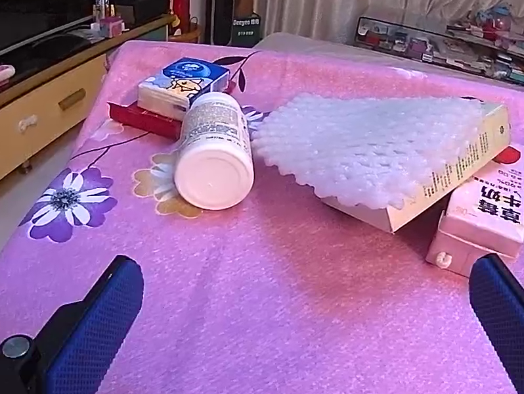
Q: Looking at the white plastic bottle at x=215, y=164, how wide is it (centimetres)? Answer in a sentence.
A: To fit around the white plastic bottle at x=215, y=164, the fingers should spread 4.1 cm.
Q: Depth of the white plastic bottle at x=215, y=164 from the viewer (centimetres)? Answer in a sentence.
A: The distance between the lens and the white plastic bottle at x=215, y=164 is 22.7 cm.
